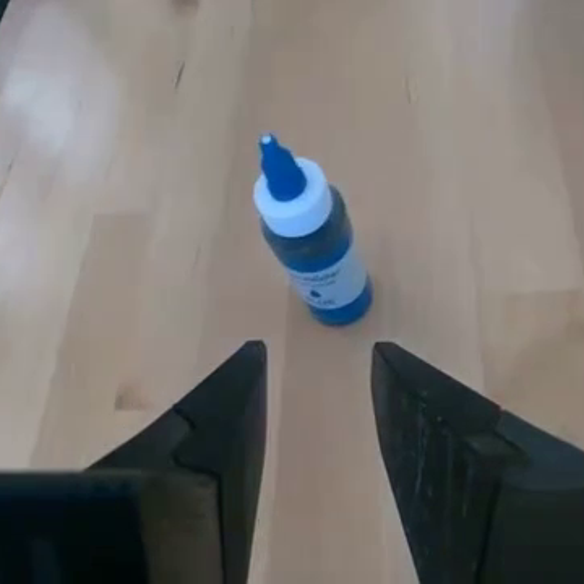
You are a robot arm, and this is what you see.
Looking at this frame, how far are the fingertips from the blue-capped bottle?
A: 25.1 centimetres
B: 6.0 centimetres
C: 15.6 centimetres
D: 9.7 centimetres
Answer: D
